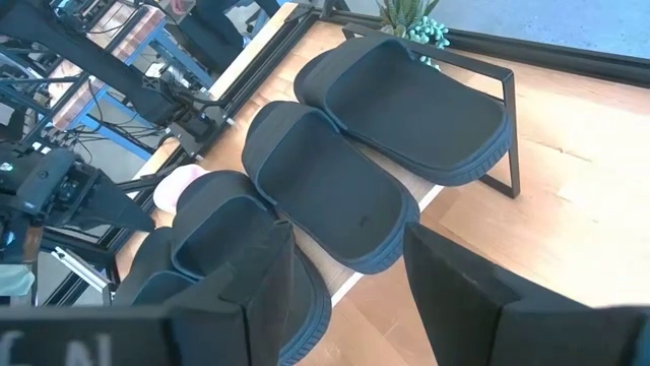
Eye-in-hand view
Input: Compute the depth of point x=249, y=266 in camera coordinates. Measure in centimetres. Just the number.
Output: 7.2
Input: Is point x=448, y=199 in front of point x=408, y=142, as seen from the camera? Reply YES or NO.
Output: NO
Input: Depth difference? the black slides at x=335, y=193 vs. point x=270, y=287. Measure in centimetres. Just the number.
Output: 19.9
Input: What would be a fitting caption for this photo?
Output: Dark slide sandals lined up on a small rack in a robotics workspace.
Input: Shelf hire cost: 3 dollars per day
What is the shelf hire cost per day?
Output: The shelf hire cost is 3 dollars per day.
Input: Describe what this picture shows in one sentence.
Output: A gripper's dark fingers reach toward a row of dark slide sandals on a low rack on a wooden surface, with a plant behind and robotic equipment to the left.
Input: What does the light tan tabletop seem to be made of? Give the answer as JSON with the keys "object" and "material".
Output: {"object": "tabletop", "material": "wood"}
